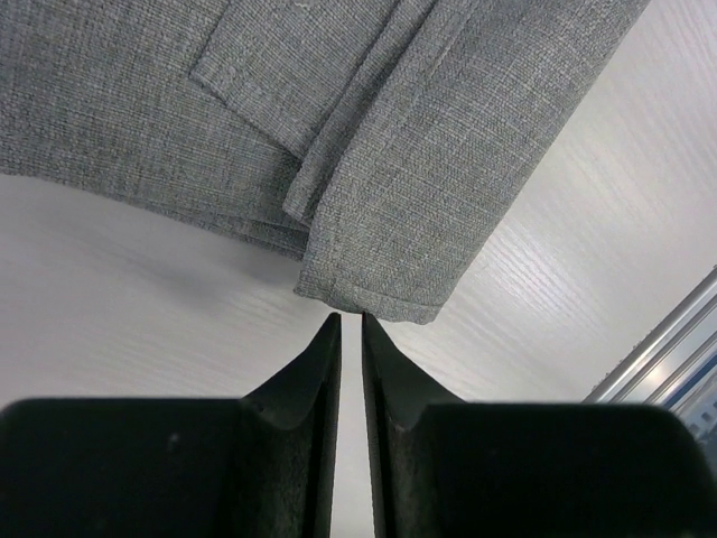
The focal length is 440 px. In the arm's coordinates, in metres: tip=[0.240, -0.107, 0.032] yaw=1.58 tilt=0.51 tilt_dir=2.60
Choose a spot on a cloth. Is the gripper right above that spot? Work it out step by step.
Cloth: pixel (360, 139)
Where the gripper would land: (334, 296)
Gap right in the image ≈ 0.005 m
Gap up in the image ≈ 0.061 m
Image right, in the arm's axes = (cos(yaw), sin(yaw)) = (cos(1.58), sin(1.58)) = (-0.009, 1.000)
Image up, in the arm's axes = (-sin(yaw), cos(yaw)) = (-1.000, -0.009)
Move = gap right × image right + gap up × image up = 0.005 × (-0.009, 1.000) + 0.061 × (-1.000, -0.009) = (-0.061, 0.004) m
New position = tip + move = (0.240, -0.107) + (-0.061, 0.004) = (0.179, -0.103) m
Distance to move = √((-0.061)² + 0.004²) = 0.061 m
Lined up (within 0.02 m)? 0.061 ≥ 0.02, so no
